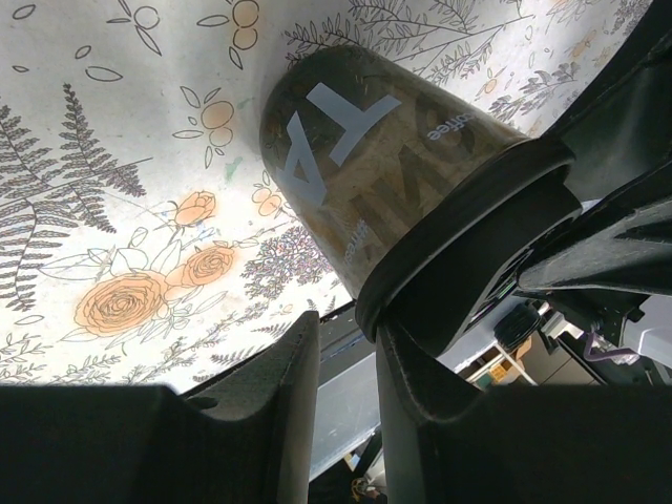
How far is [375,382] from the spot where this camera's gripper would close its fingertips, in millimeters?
455

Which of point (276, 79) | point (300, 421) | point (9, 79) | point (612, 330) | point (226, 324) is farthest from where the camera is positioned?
point (612, 330)

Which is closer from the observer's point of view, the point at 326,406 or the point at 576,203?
the point at 576,203

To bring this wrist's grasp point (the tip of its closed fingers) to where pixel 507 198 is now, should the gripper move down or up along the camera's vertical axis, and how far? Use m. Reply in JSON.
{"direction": "up", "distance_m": 0.035}

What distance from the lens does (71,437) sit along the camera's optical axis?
3.2cm

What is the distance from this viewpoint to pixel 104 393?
0.035 m

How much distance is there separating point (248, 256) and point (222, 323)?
55 mm

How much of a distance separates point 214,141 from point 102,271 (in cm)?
7.1

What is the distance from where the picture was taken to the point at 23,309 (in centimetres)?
17.7

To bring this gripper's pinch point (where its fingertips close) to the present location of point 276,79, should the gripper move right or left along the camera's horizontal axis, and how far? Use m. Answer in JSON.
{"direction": "left", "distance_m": 0.027}

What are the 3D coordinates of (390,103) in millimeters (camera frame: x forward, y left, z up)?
(146, -18, 48)

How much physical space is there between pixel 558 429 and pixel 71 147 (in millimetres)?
157

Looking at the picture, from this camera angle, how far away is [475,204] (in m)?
0.116

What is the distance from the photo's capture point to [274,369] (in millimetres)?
93

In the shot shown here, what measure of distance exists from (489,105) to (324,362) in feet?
0.840

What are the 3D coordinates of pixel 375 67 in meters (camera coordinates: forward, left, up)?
(0.162, -0.014, 0.066)

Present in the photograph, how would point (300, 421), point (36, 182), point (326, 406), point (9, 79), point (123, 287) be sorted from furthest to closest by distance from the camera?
1. point (326, 406)
2. point (123, 287)
3. point (36, 182)
4. point (9, 79)
5. point (300, 421)

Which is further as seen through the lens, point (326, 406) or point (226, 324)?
point (326, 406)

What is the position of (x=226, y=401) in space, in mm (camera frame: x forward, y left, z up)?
(72, 17, -24)

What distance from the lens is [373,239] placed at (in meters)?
0.133

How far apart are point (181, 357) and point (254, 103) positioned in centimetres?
16.2

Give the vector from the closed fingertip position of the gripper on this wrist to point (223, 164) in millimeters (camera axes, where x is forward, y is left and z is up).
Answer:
(37, 50, 56)

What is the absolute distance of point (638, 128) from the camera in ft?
0.561

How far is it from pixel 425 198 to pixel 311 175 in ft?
0.154

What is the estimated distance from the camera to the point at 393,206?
0.428 feet

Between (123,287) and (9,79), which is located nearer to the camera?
(9,79)

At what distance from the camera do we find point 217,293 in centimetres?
24.5
